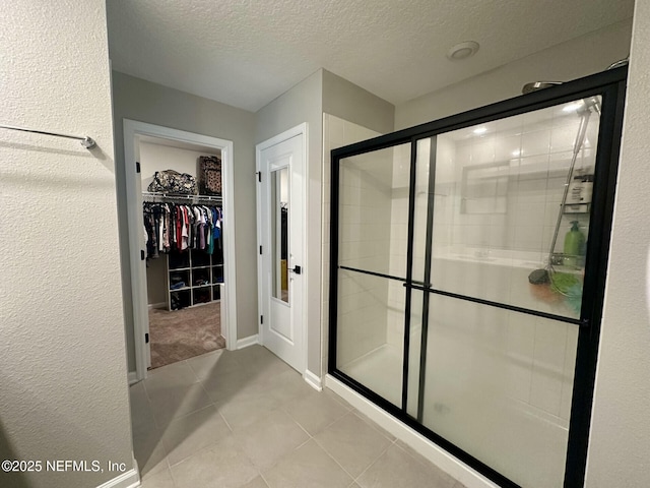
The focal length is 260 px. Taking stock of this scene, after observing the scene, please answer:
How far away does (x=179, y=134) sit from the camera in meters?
2.19

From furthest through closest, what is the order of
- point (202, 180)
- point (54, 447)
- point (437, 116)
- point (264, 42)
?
point (202, 180) → point (437, 116) → point (264, 42) → point (54, 447)

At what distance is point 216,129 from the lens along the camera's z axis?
7.83ft

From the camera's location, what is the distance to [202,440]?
1.56 metres

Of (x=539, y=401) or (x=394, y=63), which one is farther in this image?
(x=394, y=63)

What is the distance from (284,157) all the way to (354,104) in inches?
28.9

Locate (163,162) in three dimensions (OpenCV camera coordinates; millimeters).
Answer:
(-2355, -1189, 3736)

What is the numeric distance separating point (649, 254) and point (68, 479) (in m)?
2.40

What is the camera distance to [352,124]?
212cm

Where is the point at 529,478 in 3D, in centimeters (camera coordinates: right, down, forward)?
(99, 113, 124)

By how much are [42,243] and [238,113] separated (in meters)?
1.96

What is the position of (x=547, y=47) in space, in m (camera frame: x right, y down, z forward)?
(1.42, -1.25, 1.63)

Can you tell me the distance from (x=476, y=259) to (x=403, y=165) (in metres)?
0.98

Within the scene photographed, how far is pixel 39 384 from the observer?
1.07 meters

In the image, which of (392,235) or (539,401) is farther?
(392,235)

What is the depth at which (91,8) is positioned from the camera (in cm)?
107

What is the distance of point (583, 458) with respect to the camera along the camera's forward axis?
1021 mm

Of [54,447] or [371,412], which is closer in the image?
[54,447]

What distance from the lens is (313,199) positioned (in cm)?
204

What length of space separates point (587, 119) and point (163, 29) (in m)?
2.19

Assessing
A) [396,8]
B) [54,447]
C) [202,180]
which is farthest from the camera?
[202,180]

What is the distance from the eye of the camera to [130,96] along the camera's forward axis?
6.44ft

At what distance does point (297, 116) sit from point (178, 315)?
313 cm
